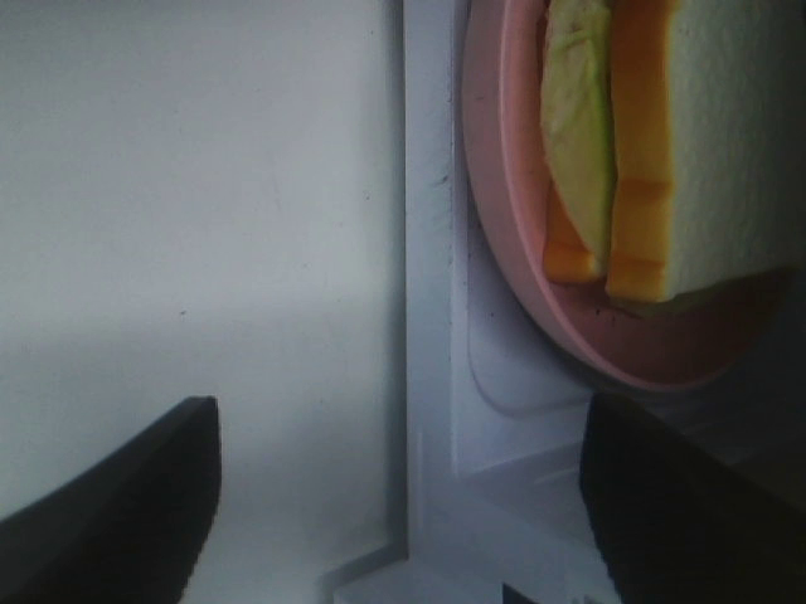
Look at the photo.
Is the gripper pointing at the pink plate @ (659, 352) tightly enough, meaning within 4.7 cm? no
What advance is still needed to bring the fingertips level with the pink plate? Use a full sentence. The gripper's remaining advance to be level with the pink plate is 11.7 cm.
